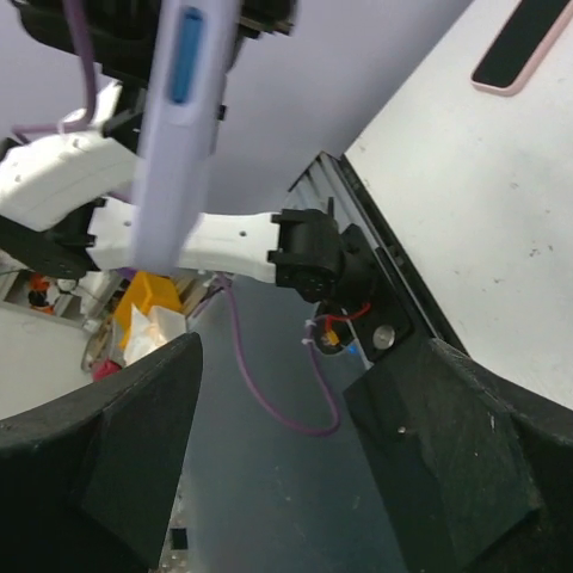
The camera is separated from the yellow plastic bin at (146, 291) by 972 millimetres.
